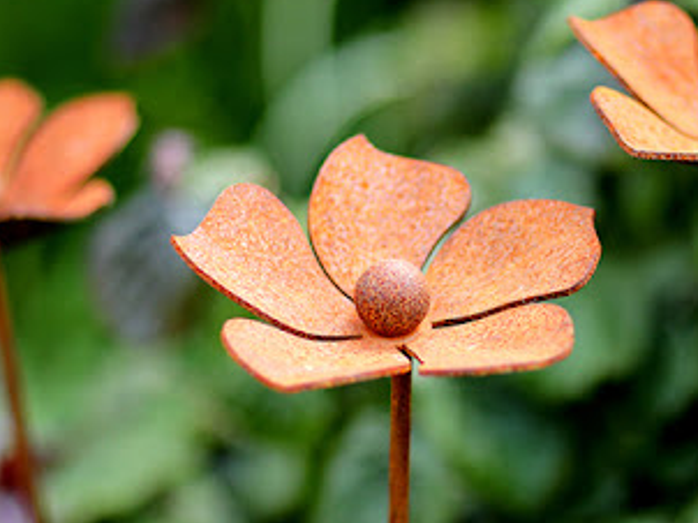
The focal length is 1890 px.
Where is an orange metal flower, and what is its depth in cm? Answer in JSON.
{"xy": [391, 276], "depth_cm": 60.5}
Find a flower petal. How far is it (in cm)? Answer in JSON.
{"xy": [266, 264], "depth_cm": 63.0}
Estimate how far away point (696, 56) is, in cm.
70.2
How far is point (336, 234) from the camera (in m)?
0.653
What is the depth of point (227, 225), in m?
0.625
